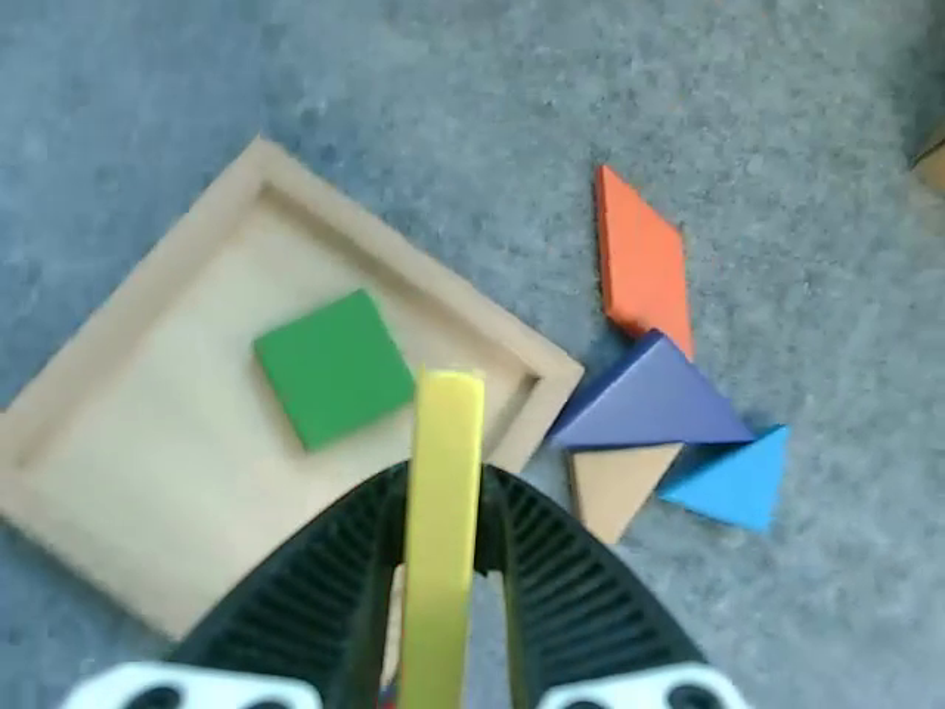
Which is closer to where the photo was taken from, the grey felt table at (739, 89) or the green square?
the green square

the green square how wide
I need it in metres. No need to be exact.
0.04 m

What distance separates the orange parallelogram from the camera? I need it in metres. No need to be exact.
0.21 m

